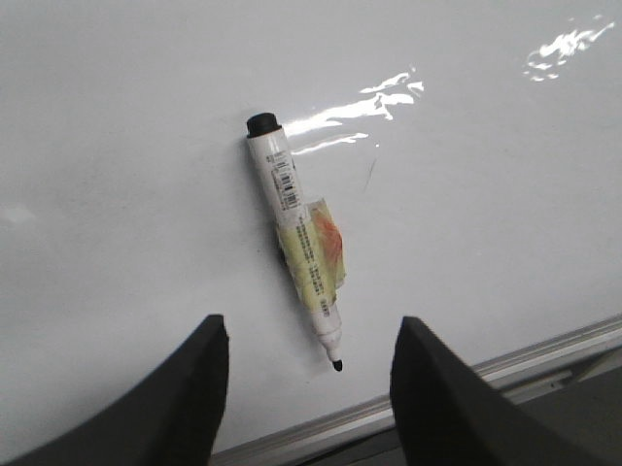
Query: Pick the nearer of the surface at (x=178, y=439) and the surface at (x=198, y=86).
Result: the surface at (x=178, y=439)
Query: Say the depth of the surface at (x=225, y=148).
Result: around 21.7 cm
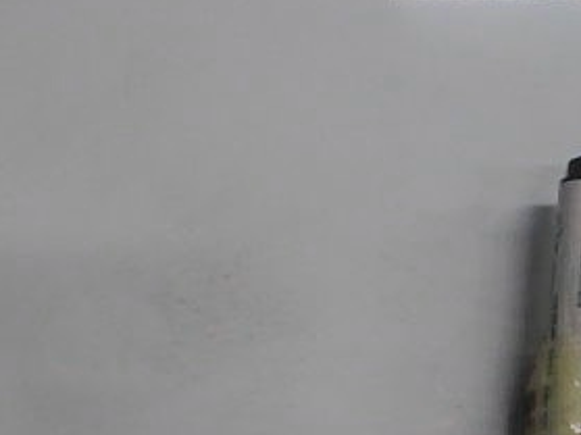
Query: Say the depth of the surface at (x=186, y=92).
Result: around 29.0 cm
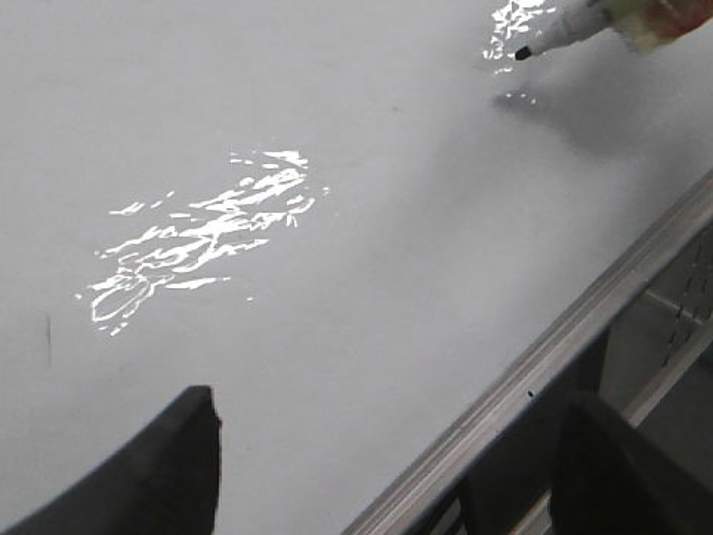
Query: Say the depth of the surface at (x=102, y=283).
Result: around 24.7 cm
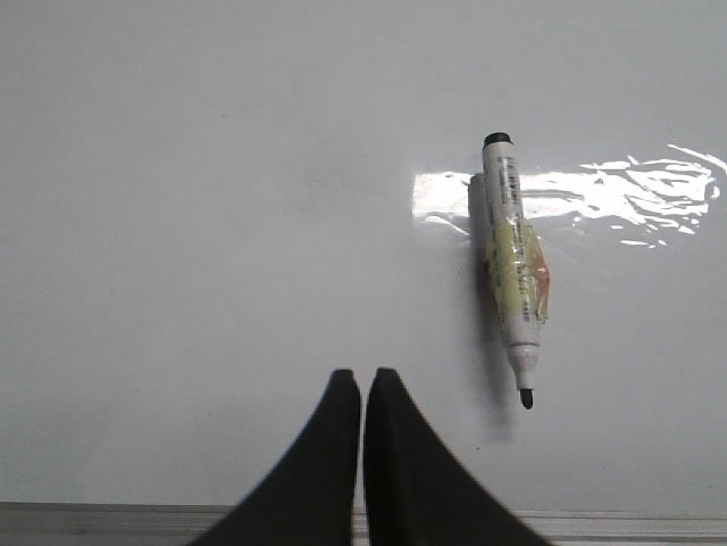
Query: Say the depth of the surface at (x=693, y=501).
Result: around 24.0 cm
